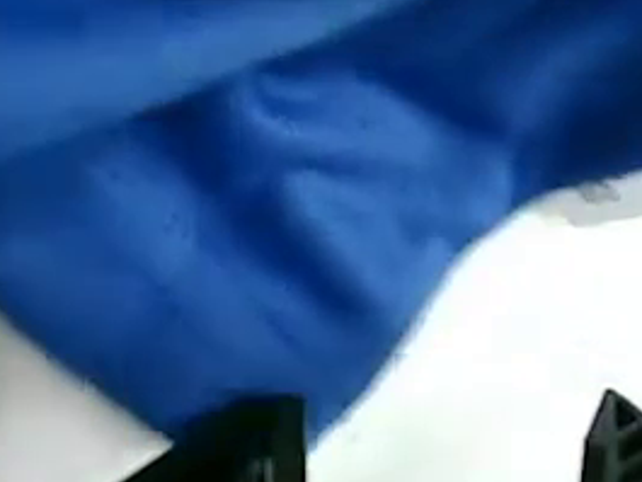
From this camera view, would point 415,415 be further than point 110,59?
Yes

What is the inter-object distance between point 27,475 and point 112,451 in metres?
0.011

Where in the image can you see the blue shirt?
(308, 59)

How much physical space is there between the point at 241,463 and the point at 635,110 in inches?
2.54

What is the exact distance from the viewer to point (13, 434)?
0.136m

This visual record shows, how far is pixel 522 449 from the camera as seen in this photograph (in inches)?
6.21

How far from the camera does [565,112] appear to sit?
0.449 ft

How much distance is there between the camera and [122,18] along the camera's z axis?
0.110 m

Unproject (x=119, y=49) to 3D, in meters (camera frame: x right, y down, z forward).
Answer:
(-0.020, -0.019, 0.111)

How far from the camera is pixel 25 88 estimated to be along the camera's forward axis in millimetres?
109

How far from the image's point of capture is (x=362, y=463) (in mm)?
151

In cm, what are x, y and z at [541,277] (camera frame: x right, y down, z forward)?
(2.8, 0.5, 14.2)

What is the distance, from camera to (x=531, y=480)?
0.163 meters

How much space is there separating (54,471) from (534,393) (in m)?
0.065

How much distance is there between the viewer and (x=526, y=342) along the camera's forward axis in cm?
14.6
